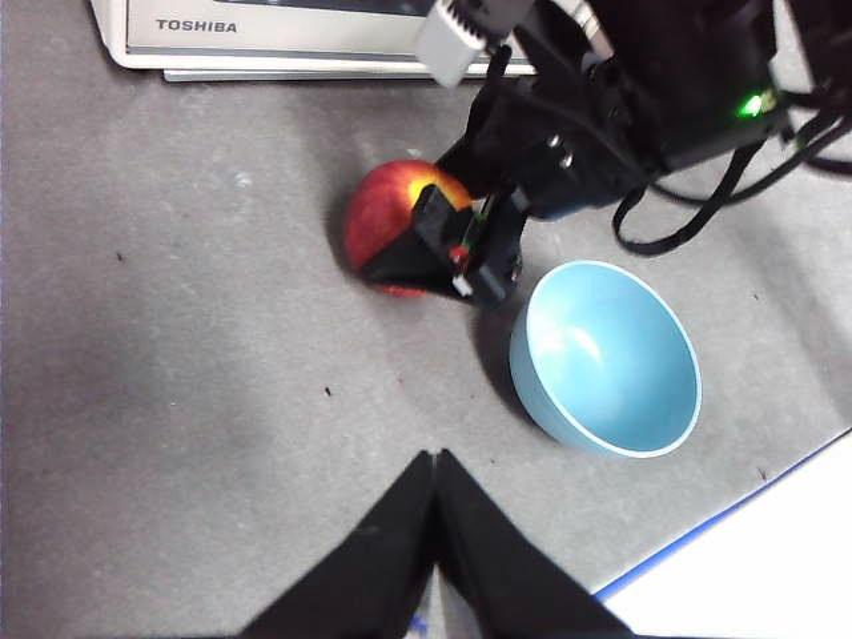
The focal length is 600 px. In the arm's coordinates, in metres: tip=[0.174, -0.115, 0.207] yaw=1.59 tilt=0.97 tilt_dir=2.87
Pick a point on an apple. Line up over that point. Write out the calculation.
Apple: pixel (386, 196)
Going straight down, the gripper lands at: (275, 593)
Error right in the image ≈ 0.021 m
Error up in the image ≈ 0.187 m
Image right, in the arm's axes = (cos(yaw), sin(yaw)) = (cos(1.59), sin(1.59)) = (-0.019, 1.000)
Image up, in the arm's axes = (-sin(yaw), cos(yaw)) = (-1.000, -0.019)
Move = error right × image right + error up × image up = 0.021 × (-0.019, 1.000) + 0.187 × (-1.000, -0.019) = (-0.187, 0.017) m
Target = tip + move = (0.174, -0.115) + (-0.187, 0.017) = (-0.013, -0.098) m
Distance to move = √((-0.187)² + 0.017²) = 0.188 m
Lined up already (within 0.02 m)? 0.188 ≥ 0.02, so no
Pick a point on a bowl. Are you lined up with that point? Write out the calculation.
Bowl: pixel (602, 353)
Going straight down, the gripper lands at: (275, 593)
Error right in the image ≈ 0.195 m
Error up in the image ≈ 0.155 m
Image right, in the arm's axes = (cos(yaw), sin(yaw)) = (cos(1.59), sin(1.59)) = (-0.019, 1.000)
Image up, in the arm's axes = (-sin(yaw), cos(yaw)) = (-1.000, -0.019)
Move = error right × image right + error up × image up = 0.195 × (-0.019, 1.000) + 0.155 × (-1.000, -0.019) = (-0.159, 0.192) m
Target = tip + move = (0.174, -0.115) + (-0.159, 0.192) = (0.015, 0.077) m
Distance to move = √((-0.159)² + 0.192²) = 0.249 m
Lined up (within 0.02 m)? 0.249 ≥ 0.02, so no
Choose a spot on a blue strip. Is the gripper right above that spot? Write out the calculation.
Blue strip: pixel (614, 586)
Going straight down, the gripper lands at: (275, 593)
Error right in the image ≈ 0.193 m
Error up in the image ≈ 0.013 m
Image right, in the arm's axes = (cos(yaw), sin(yaw)) = (cos(1.59), sin(1.59)) = (-0.019, 1.000)
Image up, in the arm's axes = (-sin(yaw), cos(yaw)) = (-1.000, -0.019)
Move = error right × image right + error up × image up = 0.193 × (-0.019, 1.000) + 0.013 × (-1.000, -0.019) = (-0.017, 0.193) m
Target = tip + move = (0.174, -0.115) + (-0.017, 0.193) = (0.157, 0.078) m
Distance to move = √((-0.017)² + 0.193²) = 0.194 m
Lined up (within 0.02 m)? 0.194 ≥ 0.02, so no
